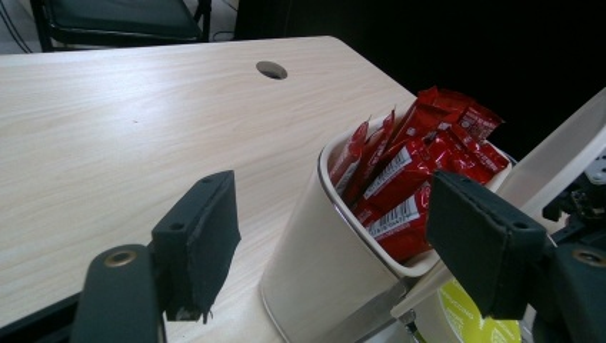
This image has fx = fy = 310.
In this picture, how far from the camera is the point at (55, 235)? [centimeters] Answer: About 21.4 cm
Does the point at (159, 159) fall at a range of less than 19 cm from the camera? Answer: Nope
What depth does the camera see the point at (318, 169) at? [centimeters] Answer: About 14.7 cm
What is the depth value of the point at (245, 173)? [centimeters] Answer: About 31.3 cm
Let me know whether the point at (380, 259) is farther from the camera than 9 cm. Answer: Yep
